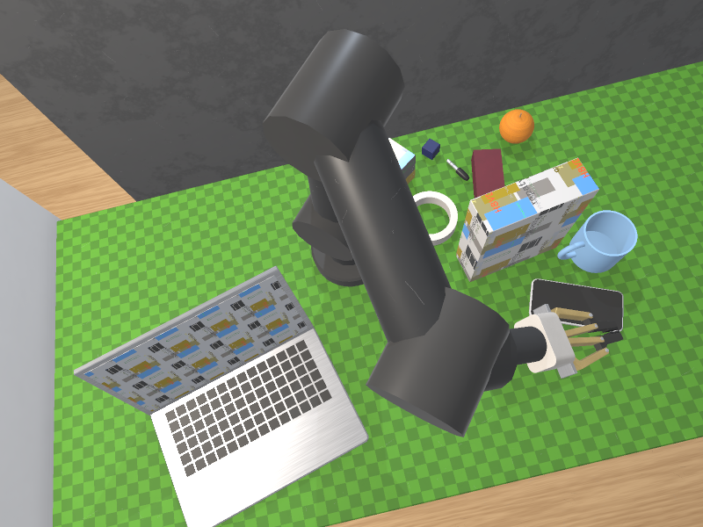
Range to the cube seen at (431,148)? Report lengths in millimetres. Around 941 mm.
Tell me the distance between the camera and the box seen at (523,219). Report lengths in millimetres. Roughly 671 mm from the viewpoint.
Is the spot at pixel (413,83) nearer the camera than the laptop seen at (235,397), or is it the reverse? Going with the laptop seen at (235,397).
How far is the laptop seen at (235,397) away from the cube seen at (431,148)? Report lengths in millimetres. 582 mm or so.
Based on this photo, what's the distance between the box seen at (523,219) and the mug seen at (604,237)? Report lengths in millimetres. Best guess: 286 mm.
